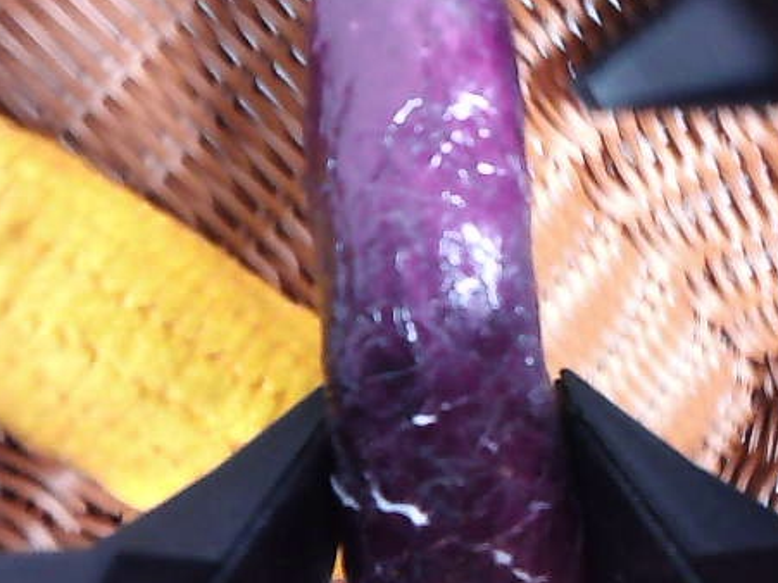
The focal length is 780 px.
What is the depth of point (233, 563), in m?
0.065
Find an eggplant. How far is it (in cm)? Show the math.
Pixel: (451, 483)
Edges: (319, 256), (528, 227)
Size in pixels = √((528 - 319)² + (256 - 227)²) = 211 px
Actual size ≈ 2.6 cm
Depth = focal length · actual size / size in pixels = 780 · 2.6 / 211 = 9.6 cm
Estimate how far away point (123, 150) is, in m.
0.183
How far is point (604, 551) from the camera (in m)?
0.085
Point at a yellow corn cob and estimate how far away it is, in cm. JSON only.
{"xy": [64, 314], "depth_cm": 16.1}
